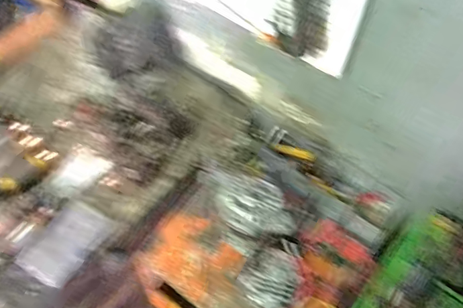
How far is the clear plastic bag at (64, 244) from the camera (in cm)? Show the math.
Edge pixels: (97, 209), (31, 278)
Real size ≈ 19.8 cm
Size in pixels = √((97 - 31)² + (278 - 209)²) = 95 px
Focal length ≈ 460 px
Depth = focal length · real size / size in pixels = 460 · 19.8 / 95 = 95.9 cm
